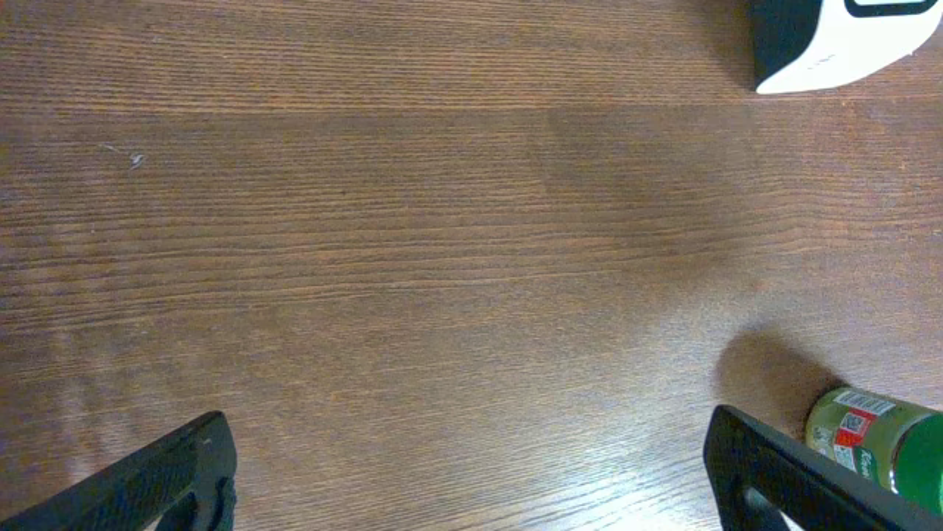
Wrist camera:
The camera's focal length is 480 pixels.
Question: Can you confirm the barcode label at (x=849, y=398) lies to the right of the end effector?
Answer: yes

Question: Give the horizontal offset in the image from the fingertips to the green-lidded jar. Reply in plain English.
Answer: 255 millimetres to the right, approximately.

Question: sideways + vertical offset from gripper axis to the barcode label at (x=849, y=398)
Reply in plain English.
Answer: You'd move 263 millimetres to the right and 155 millimetres down.

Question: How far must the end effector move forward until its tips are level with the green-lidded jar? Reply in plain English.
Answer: About 152 millimetres, forward only.

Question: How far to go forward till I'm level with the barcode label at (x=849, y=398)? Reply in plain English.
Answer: Something like 186 millimetres.

